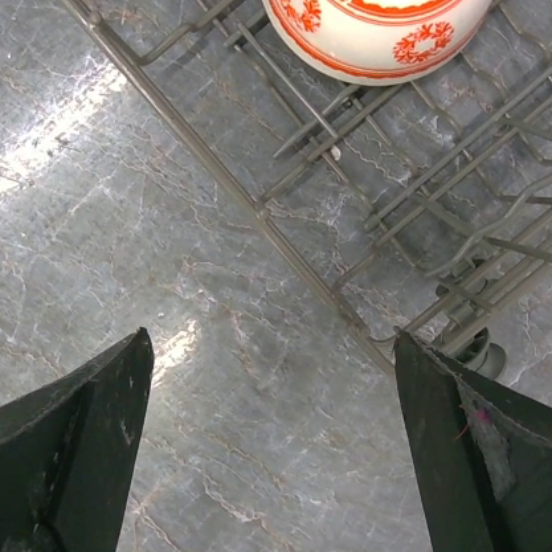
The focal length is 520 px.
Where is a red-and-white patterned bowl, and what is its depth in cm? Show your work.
Pixel: (371, 20)
Edges: (270, 19), (482, 19)
Size in pixels = 482 − 270 = 212 px
Physical size ≈ 9.4 cm
Depth = focal length × physical size ÷ size in pixels = 520 × 9.4 ÷ 212 = 23.1 cm
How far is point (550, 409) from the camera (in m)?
0.091
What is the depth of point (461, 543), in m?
0.098
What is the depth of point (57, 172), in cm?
26.3
